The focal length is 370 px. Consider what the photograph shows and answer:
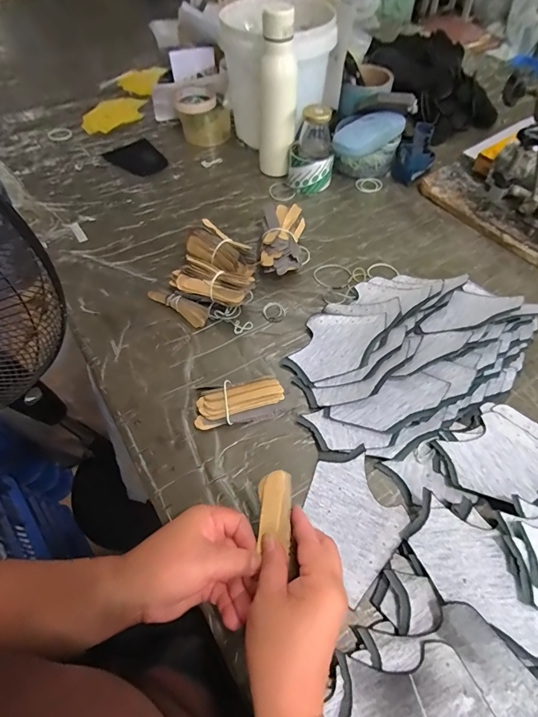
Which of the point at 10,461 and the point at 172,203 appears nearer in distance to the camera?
the point at 172,203

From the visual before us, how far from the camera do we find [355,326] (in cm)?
49.8

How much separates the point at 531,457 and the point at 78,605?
0.46m

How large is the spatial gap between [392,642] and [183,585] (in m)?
0.18

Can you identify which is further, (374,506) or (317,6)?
(317,6)

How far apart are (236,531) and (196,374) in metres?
0.21

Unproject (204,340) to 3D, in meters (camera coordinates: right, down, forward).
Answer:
(-0.089, -0.025, 0.515)

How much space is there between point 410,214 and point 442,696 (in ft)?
2.12

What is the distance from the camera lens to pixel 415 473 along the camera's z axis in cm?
40.7

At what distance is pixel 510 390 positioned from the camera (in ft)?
1.50

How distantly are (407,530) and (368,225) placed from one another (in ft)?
1.62

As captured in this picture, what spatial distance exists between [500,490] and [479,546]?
0.07 m

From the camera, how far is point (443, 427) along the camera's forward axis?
423mm

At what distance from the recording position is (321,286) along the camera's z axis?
57.3 cm

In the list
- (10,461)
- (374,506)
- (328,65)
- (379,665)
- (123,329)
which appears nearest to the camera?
(379,665)

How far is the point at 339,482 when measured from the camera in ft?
1.32

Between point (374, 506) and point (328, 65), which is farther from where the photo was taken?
point (328, 65)

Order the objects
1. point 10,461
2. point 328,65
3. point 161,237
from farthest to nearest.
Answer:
1. point 10,461
2. point 328,65
3. point 161,237

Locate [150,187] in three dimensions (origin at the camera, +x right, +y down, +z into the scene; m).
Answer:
(-0.226, -0.328, 0.713)

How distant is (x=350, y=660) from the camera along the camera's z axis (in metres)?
0.31

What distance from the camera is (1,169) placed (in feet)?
2.35

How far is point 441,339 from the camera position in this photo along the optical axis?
1.482ft

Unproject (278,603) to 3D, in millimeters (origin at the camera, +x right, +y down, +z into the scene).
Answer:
(7, 177, 270)
